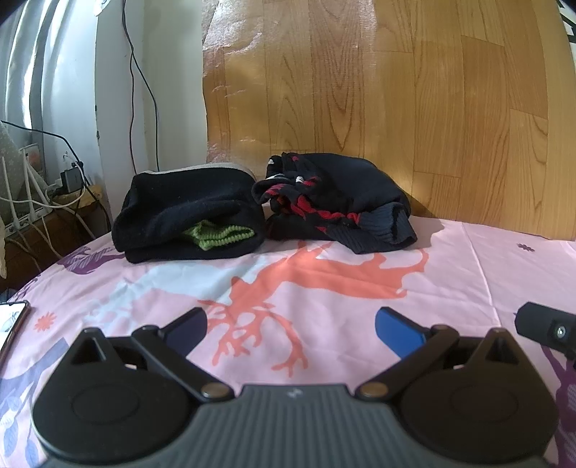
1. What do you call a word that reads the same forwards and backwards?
A word that reads the same in both directions is called a palindrome.
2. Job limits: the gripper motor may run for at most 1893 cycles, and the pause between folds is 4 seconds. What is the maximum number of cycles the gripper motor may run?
The gripper motor may run for at most 1893 cycles.
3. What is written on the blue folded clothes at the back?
The folded clothes there look black or very dark, and no writing is visible.
4. What distance is the wood-grain board at [378, 90] from the camera at in centimeters? Answer in JSON.
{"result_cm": 38.3}
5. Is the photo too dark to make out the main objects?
No, the scene is bright enough to see the main objects clearly.
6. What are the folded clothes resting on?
They are resting on a bed covered with a pale pink printed sheet.
